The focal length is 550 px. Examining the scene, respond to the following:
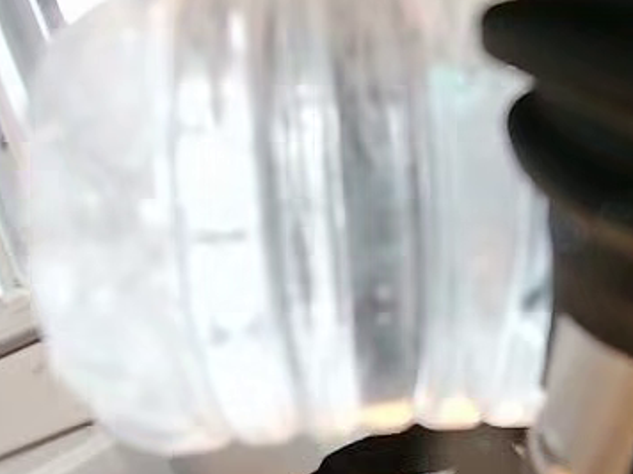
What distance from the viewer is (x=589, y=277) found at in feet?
0.247

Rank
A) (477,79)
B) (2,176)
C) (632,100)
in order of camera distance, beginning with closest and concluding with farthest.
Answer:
(632,100) → (477,79) → (2,176)

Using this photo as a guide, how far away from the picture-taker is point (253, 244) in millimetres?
87

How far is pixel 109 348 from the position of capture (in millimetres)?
94

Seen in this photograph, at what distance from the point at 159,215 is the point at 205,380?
0.090 ft

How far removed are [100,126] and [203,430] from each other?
5.1cm

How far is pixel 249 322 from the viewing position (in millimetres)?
90

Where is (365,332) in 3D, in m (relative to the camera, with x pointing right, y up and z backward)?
(0.008, -0.016, -0.091)

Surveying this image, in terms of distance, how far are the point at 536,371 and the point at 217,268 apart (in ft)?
0.186

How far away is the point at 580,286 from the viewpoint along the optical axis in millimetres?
78

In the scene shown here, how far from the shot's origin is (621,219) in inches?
2.49

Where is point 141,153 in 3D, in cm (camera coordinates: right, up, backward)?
(-2.4, 1.1, -8.8)

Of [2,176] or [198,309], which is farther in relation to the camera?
[2,176]

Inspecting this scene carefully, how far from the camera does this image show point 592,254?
0.071m

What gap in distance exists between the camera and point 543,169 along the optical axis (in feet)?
0.232

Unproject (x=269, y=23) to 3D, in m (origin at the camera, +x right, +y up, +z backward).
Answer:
(-0.006, 0.030, -0.088)

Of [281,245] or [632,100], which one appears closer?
[632,100]

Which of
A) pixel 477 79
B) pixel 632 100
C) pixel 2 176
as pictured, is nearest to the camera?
pixel 632 100

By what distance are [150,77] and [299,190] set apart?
26mm

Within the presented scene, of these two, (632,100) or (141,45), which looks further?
(141,45)

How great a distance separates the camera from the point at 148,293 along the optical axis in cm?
9.1

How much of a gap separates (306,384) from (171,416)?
2.4 centimetres
